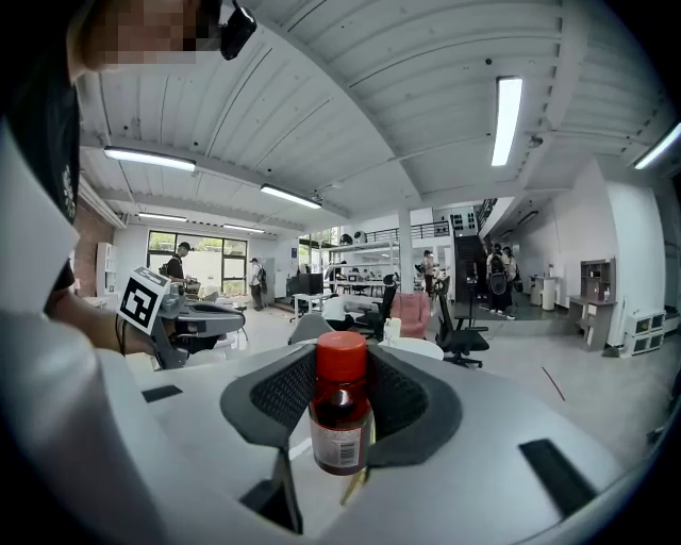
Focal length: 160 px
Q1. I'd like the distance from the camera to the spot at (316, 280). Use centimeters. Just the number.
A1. 359

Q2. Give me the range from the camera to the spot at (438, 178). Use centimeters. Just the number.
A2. 243

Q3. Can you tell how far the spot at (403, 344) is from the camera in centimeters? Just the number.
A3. 121

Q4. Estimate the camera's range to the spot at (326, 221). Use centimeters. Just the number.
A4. 484

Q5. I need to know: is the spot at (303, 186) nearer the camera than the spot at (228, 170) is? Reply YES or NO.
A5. NO.

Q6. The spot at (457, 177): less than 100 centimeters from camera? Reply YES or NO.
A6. NO.

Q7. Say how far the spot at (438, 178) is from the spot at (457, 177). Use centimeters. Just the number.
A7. 33

